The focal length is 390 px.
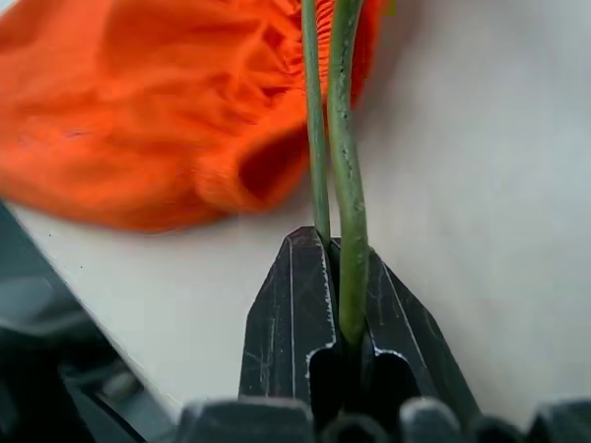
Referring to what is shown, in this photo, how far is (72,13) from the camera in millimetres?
220

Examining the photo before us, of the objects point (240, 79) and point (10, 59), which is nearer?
point (240, 79)

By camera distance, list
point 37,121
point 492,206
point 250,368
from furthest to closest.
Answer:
point 37,121 → point 492,206 → point 250,368

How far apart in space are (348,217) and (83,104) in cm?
17.2

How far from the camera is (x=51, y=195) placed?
18.0cm

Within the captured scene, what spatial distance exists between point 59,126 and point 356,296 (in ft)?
0.602

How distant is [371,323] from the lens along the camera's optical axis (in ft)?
0.204

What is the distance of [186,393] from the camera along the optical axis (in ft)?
0.470

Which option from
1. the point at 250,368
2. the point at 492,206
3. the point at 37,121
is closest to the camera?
the point at 250,368

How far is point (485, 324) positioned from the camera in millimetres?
120

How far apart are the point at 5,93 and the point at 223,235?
164 mm

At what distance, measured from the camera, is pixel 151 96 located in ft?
0.536

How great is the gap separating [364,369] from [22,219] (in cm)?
23.3

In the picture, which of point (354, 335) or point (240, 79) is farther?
point (240, 79)

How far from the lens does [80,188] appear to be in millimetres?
170

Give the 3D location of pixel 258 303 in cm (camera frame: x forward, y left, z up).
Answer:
(6.7, 0.6, -1.4)

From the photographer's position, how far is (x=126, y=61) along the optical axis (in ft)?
0.593

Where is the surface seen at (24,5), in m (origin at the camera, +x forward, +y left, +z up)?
(0.233, 0.163, 0.130)

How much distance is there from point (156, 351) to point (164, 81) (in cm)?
11.0

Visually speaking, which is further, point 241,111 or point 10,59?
point 10,59

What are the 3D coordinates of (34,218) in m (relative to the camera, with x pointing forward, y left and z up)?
(0.214, 0.143, 0.002)

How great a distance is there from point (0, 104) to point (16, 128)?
0.079 feet

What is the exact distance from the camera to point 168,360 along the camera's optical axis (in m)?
0.151
